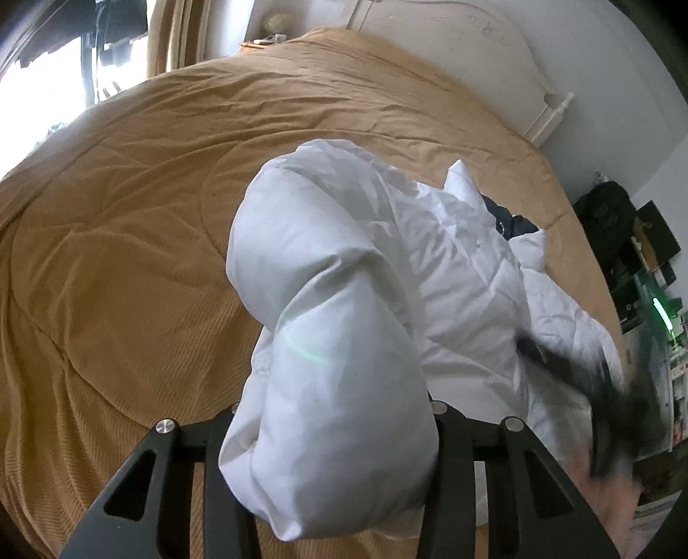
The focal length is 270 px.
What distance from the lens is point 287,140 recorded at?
0.297 m

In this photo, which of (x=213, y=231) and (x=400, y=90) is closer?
(x=213, y=231)

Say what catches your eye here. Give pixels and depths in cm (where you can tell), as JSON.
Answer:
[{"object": "white headboard", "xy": [473, 56]}, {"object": "bright window", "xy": [38, 94]}, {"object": "puffy sleeve", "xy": [326, 310]}, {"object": "wide bed", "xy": [128, 257], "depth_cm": 17.1}]

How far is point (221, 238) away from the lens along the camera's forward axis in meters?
0.212

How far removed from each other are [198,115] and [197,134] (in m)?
0.056

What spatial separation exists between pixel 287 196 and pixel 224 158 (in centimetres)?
20.9

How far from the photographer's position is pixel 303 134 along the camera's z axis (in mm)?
314

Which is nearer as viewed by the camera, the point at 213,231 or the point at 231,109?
the point at 213,231

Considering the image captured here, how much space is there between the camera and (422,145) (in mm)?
446

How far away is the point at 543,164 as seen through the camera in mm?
925

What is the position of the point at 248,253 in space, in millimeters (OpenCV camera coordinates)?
(-35, -14, 98)

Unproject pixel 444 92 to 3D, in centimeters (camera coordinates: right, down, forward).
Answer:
(48.9, -91.0, 90.5)

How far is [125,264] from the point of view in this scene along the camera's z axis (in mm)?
169

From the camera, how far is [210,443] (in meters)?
0.062

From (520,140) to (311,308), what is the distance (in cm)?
150.8

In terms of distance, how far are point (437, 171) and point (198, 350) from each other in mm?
425

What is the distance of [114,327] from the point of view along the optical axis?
14.8 cm

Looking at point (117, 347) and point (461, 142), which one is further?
point (461, 142)
